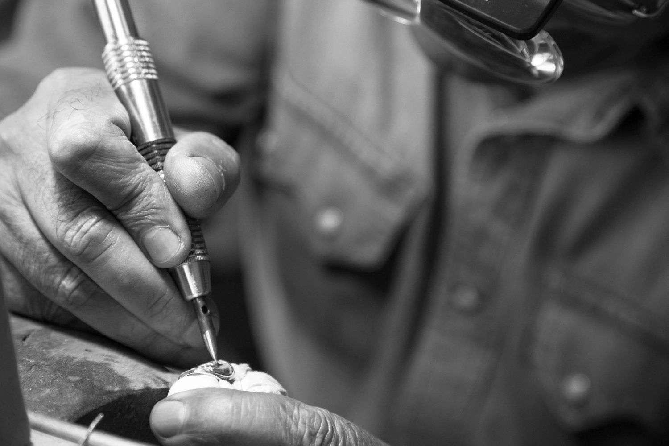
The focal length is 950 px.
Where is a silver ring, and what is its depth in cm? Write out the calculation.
Position in the image: (213, 370)
Edge pixels: (179, 375), (234, 370)
Size in pixels = √((234 - 179)² + (375 - 370)²) = 55 px
Actual size ≈ 1.9 cm
Distance from the camera = focal length · actual size / size in pixels = 950 · 1.9 / 55 = 32.8 cm
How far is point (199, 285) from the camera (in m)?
0.331
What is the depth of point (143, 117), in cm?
33.7
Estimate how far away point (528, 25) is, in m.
0.326
